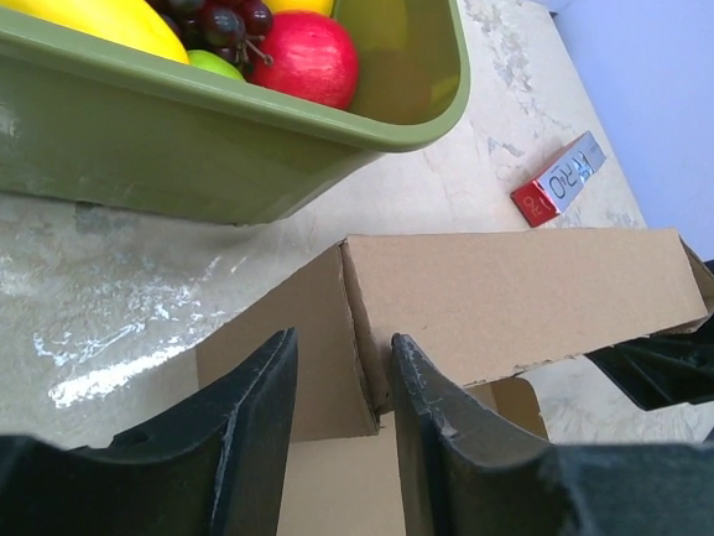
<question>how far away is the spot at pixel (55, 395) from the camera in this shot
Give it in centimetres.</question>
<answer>Approx. 25.3 cm.</answer>
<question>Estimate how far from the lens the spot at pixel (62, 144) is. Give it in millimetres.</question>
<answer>Approx. 206 mm.</answer>
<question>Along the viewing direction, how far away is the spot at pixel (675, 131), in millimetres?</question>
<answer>Approx. 734 mm.</answer>
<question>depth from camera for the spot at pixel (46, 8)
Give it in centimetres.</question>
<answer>Approx. 18.3 cm.</answer>
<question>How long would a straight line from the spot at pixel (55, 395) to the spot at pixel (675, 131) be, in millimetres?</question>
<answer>Approx. 861 mm.</answer>
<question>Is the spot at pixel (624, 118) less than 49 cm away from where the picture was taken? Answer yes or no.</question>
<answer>No.</answer>
